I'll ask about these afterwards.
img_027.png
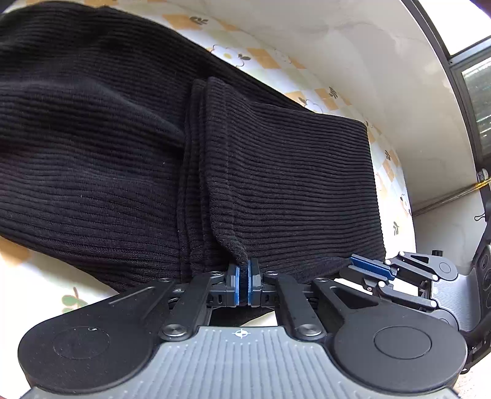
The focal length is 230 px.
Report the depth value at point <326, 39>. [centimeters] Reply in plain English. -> Point <326, 39> sits 33.4 cm from the camera.
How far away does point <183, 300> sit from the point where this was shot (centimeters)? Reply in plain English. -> In this image, the depth of point <183, 300> is roughly 7.6 cm.
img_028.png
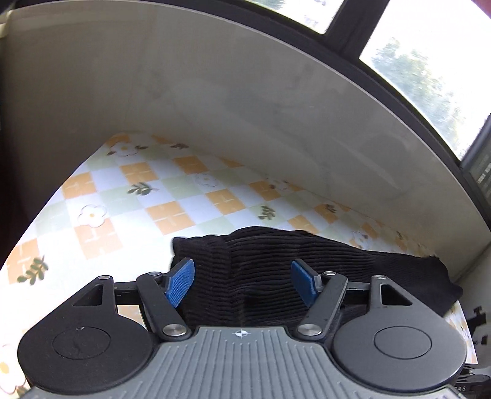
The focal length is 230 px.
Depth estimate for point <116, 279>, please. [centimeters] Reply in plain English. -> By my estimate, point <116, 279> is 18.4 cm from the camera.
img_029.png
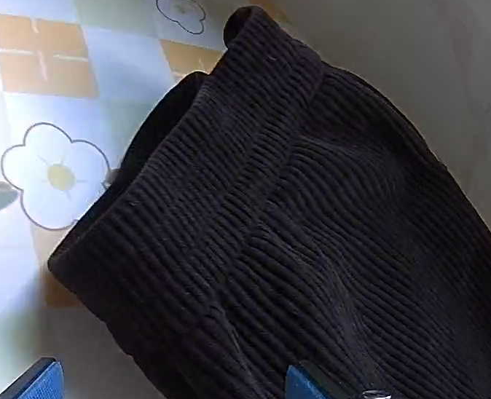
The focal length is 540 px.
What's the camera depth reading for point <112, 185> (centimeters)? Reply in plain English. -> The distance from the camera to point <112, 185> is 26.0 cm.
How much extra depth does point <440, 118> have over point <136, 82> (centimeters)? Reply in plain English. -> Measured from the camera, point <440, 118> sits behind point <136, 82> by 20.9 cm.
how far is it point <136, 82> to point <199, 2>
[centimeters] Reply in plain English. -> Straight-line distance, point <136, 82> to point <199, 2>: 12.0 cm.
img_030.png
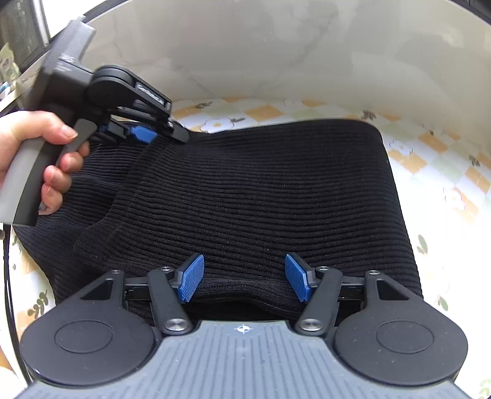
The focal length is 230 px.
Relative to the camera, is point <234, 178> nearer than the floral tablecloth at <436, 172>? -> Yes.
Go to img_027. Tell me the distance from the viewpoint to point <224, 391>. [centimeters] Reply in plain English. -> The range from the camera to point <224, 391> is 3.7 cm.
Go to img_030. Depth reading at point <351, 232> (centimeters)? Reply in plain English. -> Along the camera's viewing axis, point <351, 232> is 13.8 cm out.
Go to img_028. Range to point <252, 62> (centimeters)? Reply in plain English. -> Measured from the camera, point <252, 62> is 34.5 cm away.
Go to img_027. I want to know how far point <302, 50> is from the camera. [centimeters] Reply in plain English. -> Relative to the camera, point <302, 50> sits at a depth of 36.6 cm.
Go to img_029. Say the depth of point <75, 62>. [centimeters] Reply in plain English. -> The photo places point <75, 62> at a depth of 28.7 cm.
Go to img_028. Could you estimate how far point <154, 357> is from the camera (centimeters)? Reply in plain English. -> The distance from the camera to point <154, 357> comes out to 4.6 cm.
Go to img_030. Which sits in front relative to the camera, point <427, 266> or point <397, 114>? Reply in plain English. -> Between point <427, 266> and point <397, 114>, the one closer to the camera is point <427, 266>.
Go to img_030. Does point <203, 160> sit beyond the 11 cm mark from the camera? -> Yes.
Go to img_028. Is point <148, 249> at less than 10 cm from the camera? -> No.
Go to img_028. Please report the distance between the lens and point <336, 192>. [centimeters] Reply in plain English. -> Measured from the camera, point <336, 192> is 52.6 cm away.
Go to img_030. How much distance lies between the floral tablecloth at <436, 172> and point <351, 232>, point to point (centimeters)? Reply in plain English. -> Measured in 3D, the distance from the floral tablecloth at <436, 172> to point <351, 232> is 23.1 cm.
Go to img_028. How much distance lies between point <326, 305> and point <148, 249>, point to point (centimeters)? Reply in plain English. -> The direct distance between point <326, 305> and point <148, 249> works out to 20.4 cm.
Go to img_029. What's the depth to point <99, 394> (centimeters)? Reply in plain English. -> The scene depth at point <99, 394> is 21.2 cm.
